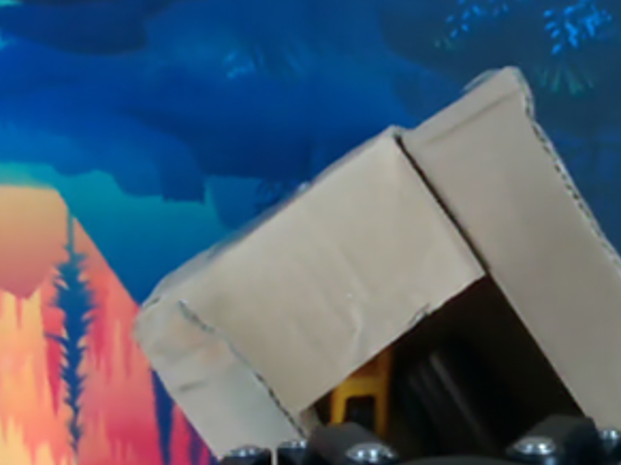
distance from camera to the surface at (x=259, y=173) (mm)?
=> 463 mm
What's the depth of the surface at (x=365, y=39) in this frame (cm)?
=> 45.3 cm
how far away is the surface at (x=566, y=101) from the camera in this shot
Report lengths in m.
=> 0.447 m
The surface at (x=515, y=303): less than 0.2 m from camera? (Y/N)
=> N
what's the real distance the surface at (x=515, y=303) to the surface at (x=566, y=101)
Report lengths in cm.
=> 17.5 cm
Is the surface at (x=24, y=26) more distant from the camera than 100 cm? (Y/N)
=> N
